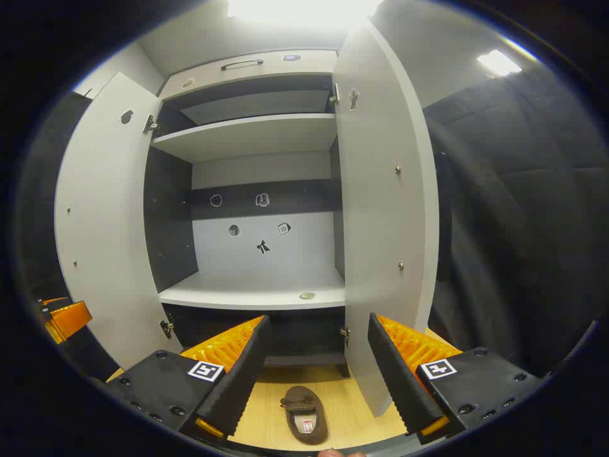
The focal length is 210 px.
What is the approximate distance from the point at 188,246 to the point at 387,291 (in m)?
0.657

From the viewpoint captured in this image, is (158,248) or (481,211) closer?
(158,248)

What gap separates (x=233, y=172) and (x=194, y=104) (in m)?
0.321

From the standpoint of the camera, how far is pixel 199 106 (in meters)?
0.476

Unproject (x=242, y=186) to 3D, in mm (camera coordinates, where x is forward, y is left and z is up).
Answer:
(664, 217, 165)

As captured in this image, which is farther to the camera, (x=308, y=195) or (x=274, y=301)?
(x=308, y=195)

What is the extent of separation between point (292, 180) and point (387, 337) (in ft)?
2.069

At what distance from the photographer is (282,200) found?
2.205 feet

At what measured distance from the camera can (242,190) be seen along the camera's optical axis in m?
0.665

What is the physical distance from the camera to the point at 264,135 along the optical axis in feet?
1.596

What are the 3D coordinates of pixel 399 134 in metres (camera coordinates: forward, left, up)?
(0.137, -0.077, 0.089)

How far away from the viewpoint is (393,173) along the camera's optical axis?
161 mm

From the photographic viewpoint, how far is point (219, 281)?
554 millimetres

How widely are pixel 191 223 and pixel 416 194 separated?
2.393ft

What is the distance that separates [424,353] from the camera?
2.92 inches

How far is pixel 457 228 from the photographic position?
0.756 m

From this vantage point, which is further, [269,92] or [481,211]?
[481,211]
